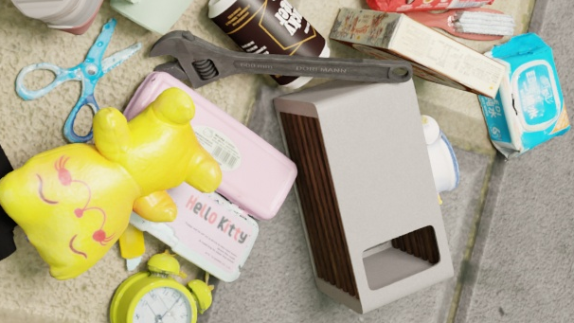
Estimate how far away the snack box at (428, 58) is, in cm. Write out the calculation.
Opposite edges: (336, 15), (500, 85)
True size across the line of sight ≈ 19.7 cm
Apparent size = sqrt((500 - 336)^2 + (85 - 15)^2) = 178 px
Focal length ≈ 870 px
Distance from the camera = focal length * true size / apparent size = 870 * 19.7 / 178 = 96.3 cm
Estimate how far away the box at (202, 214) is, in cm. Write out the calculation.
Opposite edges: (123, 111), (278, 212)
True size across the line of sight ≈ 19.3 cm
Apparent size = sqrt((278 - 123)^2 + (212 - 111)^2) = 185 px
Distance from the camera = focal length * true size / apparent size = 870 * 19.3 / 185 = 90.8 cm
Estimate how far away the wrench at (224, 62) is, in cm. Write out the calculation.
Opposite edges: (152, 46), (406, 81)
True size across the line of sight ≈ 26.6 cm
Apparent size = sqrt((406 - 152)^2 + (81 - 46)^2) = 256 px
Distance from the camera = focal length * true size / apparent size = 870 * 26.6 / 256 = 90.4 cm
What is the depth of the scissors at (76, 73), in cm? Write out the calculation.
Opposite edges: (142, 46), (62, 132)
True size across the line of sight ≈ 12.1 cm
Apparent size = sqrt((142 - 62)^2 + (132 - 46)^2) = 117 px
Distance from the camera = focal length * true size / apparent size = 870 * 12.1 / 117 = 90.0 cm
